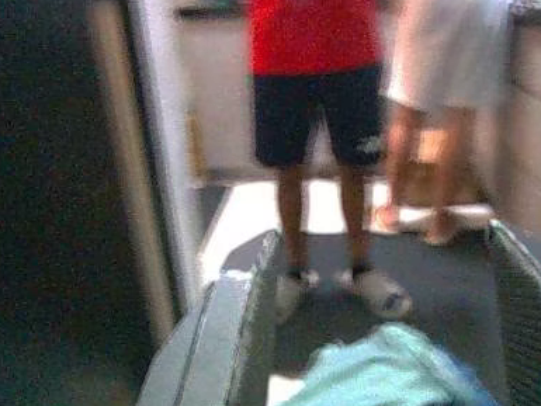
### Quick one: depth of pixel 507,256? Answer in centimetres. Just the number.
9.3

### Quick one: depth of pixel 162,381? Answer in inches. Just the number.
3.1

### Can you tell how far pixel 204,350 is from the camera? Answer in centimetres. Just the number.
7.9

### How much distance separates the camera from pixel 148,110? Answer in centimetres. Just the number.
115.9

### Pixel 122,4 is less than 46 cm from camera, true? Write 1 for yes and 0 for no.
0

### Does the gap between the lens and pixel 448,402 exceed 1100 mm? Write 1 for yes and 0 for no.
0

